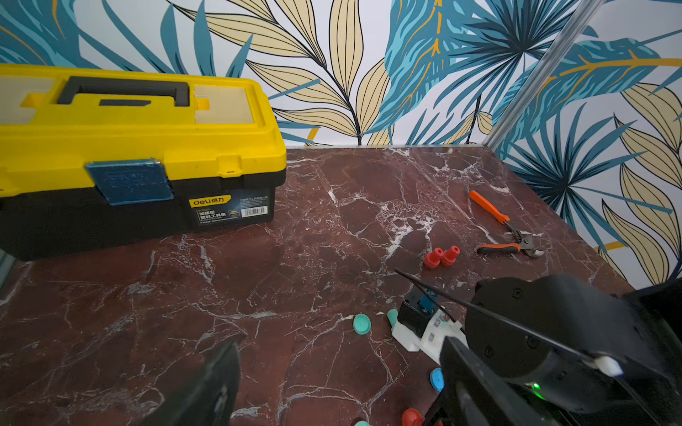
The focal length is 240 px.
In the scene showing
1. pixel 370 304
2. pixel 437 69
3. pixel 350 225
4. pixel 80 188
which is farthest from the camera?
pixel 437 69

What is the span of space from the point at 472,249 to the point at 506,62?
21.22 inches

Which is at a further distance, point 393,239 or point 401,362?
point 393,239

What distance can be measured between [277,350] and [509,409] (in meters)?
0.316

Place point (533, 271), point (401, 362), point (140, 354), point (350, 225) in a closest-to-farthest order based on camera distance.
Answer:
1. point (140, 354)
2. point (401, 362)
3. point (350, 225)
4. point (533, 271)

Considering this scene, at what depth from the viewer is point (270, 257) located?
1.317 feet

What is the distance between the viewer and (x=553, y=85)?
0.717 m

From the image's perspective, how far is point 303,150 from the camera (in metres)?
0.602

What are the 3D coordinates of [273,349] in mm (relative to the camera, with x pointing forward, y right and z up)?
(321, -90, -171)

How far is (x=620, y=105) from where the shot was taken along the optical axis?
59.4 cm

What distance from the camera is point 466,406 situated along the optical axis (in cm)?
7.9

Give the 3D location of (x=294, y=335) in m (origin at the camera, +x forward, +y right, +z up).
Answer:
(0.336, -0.065, -0.161)

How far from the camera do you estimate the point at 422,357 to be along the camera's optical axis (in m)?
0.356

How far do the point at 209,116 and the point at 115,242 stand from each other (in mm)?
225

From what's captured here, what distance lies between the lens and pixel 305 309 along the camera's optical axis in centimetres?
36.2

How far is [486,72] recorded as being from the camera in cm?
68.4

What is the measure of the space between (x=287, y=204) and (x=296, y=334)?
0.758ft

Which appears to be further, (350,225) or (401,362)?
(350,225)

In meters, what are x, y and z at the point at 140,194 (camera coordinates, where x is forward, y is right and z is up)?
(0.286, -0.241, 0.021)

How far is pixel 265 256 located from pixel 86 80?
31.2cm

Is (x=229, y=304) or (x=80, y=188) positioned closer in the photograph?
(x=80, y=188)

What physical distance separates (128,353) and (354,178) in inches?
18.58

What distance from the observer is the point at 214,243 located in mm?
394
